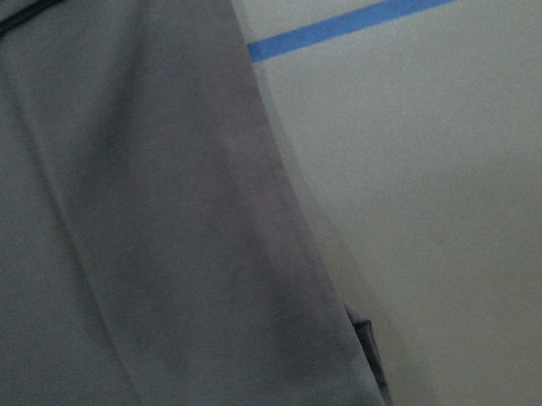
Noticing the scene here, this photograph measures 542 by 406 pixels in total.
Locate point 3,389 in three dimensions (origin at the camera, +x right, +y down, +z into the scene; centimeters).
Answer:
(-14.2, 10.0, 20.6)

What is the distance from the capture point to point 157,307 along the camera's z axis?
0.193m

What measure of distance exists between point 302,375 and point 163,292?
0.077m

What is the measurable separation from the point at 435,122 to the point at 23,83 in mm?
213

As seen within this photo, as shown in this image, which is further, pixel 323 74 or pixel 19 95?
pixel 19 95

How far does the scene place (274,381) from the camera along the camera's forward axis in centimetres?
18.0

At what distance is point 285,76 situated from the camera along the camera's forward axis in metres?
0.191

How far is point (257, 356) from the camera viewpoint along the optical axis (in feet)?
0.596

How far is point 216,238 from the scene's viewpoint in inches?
7.45

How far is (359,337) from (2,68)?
0.235 meters

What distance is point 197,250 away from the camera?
191 mm

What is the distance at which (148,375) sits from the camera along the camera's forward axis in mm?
193

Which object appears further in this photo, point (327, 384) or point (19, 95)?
point (19, 95)

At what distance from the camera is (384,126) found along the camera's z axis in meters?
0.182

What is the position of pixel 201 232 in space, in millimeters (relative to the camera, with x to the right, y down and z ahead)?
(-34, 15, 191)

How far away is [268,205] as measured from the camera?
0.186m

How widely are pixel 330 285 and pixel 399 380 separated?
0.169 ft

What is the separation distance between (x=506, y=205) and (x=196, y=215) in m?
0.141

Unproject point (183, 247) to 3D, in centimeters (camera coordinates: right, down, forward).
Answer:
(-4.4, 2.2, 19.2)

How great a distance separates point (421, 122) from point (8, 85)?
21.6cm
